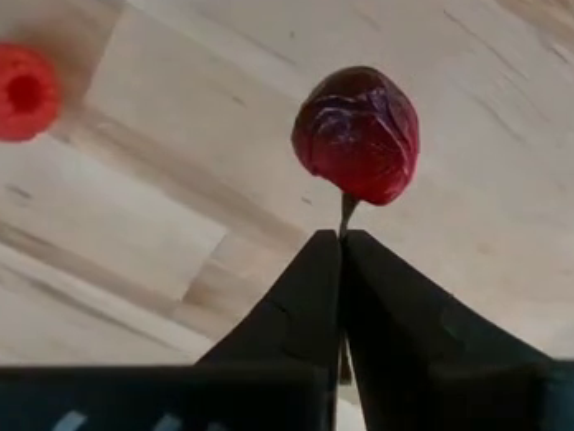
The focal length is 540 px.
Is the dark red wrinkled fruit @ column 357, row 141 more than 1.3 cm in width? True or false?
True.
